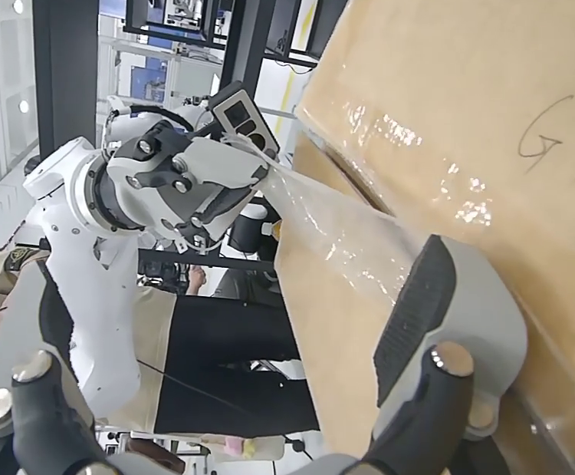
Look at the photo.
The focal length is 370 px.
Prompt: Estimate depth: point 8,380.
Response: From the lens, point 8,380 is about 7.4 cm away.

Prompt: How far is it from point 107,228 over to point 456,198?
Response: Point 456,198 lies at a distance from point 107,228 of about 28.2 cm.

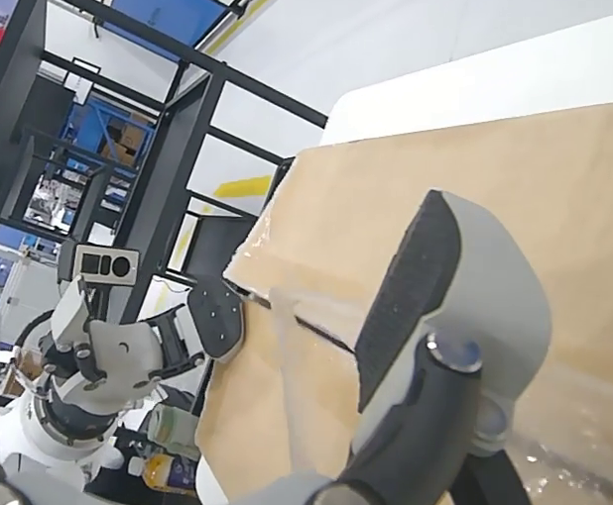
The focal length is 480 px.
Prompt: Estimate depth: point 116,361.
Response: From the lens, point 116,361 is about 32.3 cm away.

Prompt: How far is it from point 129,310 over to point 252,246?
Response: Point 252,246 lies at a distance from point 129,310 of about 44.8 cm.

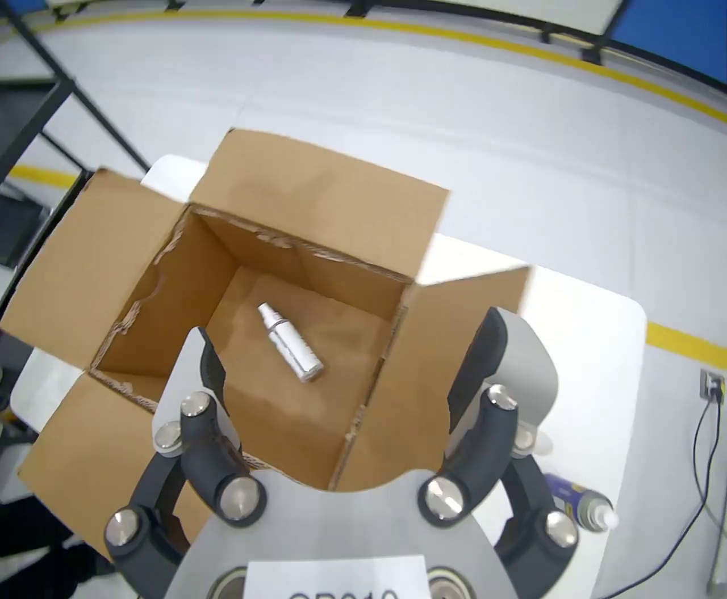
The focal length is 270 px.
Prompt: Estimate depth: point 129,28.
Response: From the lens, point 129,28 is about 181.0 cm away.

Prompt: How far is it from point 552,392 over to point 594,539?
Response: Point 594,539 lies at a distance from point 552,392 of about 48.3 cm.

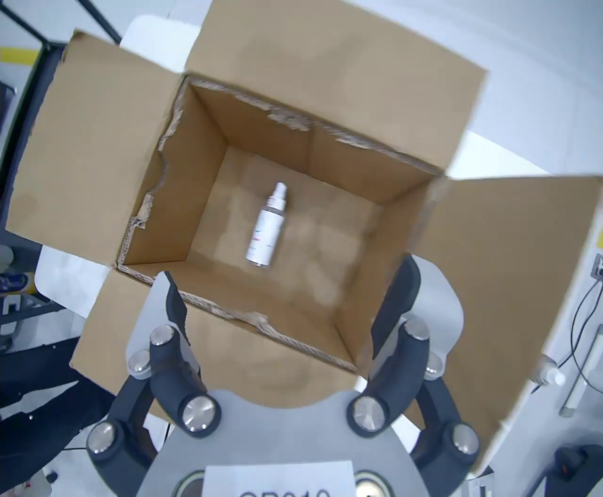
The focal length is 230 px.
Prompt: Estimate depth: point 237,296.
Response: From the lens, point 237,296 is about 31.5 cm away.

Prompt: How far is it from point 229,334 over to point 237,296?
Response: Point 237,296 lies at a distance from point 229,334 of about 8.2 cm.

